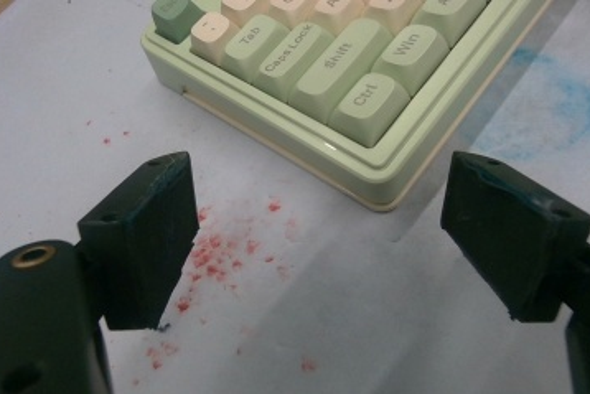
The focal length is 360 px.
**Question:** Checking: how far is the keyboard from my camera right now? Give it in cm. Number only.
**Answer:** 12.1

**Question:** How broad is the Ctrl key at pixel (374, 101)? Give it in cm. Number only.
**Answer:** 2.2

